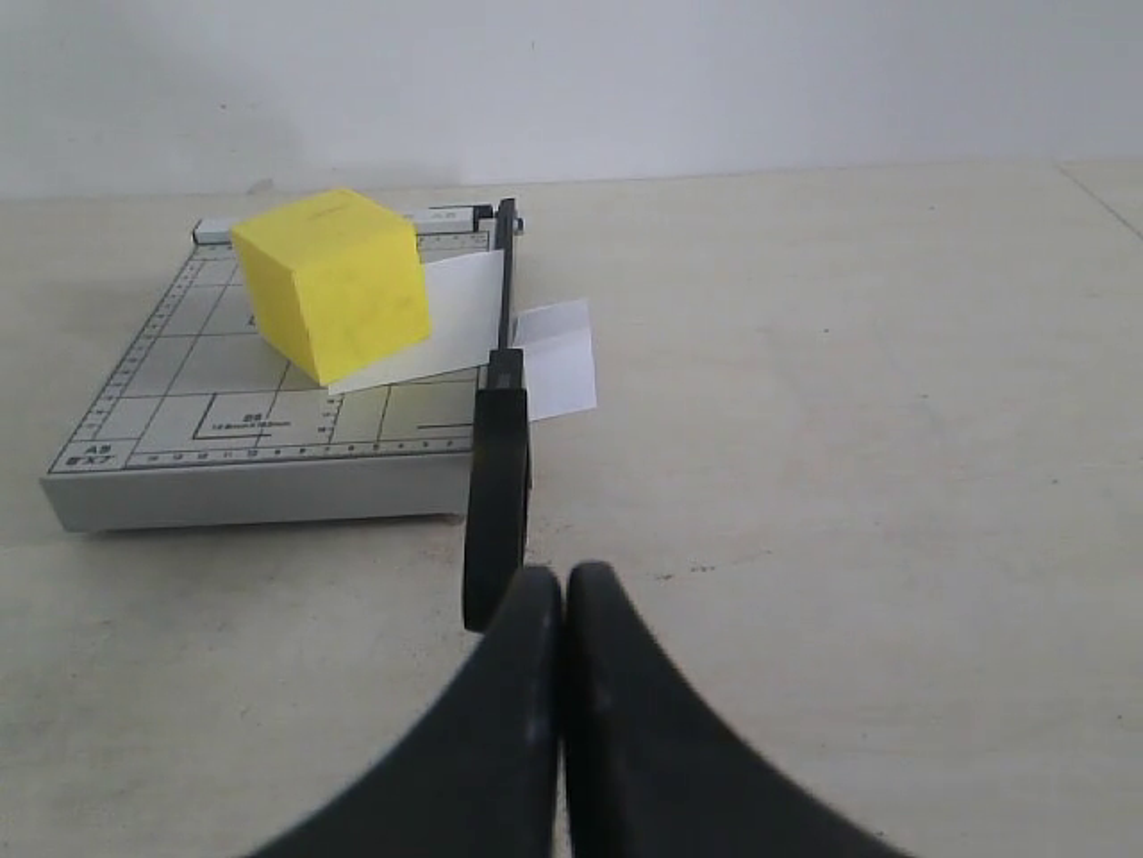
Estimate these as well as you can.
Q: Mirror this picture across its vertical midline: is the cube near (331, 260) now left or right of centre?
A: right
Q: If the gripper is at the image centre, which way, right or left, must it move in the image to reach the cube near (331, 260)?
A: left
